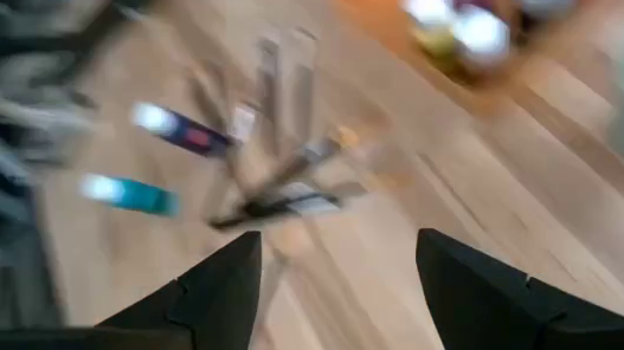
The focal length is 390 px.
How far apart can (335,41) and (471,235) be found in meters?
0.25

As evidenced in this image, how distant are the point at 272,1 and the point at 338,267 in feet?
1.12

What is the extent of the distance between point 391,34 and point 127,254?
1.371 ft

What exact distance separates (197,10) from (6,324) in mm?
2167

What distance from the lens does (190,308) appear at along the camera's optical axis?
0.205 ft

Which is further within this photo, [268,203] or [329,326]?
[268,203]

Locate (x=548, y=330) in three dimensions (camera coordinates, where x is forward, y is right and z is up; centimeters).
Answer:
(5.7, 3.5, -2.3)

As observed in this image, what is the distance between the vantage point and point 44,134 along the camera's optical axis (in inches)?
22.53

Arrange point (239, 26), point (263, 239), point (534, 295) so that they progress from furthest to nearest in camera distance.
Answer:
point (239, 26), point (263, 239), point (534, 295)

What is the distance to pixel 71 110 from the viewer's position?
58.5cm

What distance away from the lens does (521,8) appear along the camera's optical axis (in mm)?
275

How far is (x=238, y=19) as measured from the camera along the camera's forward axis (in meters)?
0.51

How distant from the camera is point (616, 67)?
0.30 metres

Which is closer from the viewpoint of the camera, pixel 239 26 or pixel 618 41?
pixel 618 41

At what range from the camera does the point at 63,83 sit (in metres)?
0.62

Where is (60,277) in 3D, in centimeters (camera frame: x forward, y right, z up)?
(54.4, -36.1, -14.7)

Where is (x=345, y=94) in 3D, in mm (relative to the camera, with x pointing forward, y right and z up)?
(405, 35, 85)

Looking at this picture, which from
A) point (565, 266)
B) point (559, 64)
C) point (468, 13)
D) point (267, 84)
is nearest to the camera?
point (468, 13)

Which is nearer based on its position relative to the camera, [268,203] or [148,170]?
[268,203]

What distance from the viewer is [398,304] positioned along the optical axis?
32.9cm

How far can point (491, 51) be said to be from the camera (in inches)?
9.91

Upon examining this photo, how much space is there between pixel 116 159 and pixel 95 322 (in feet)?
0.73

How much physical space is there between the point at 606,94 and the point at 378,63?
0.20 meters
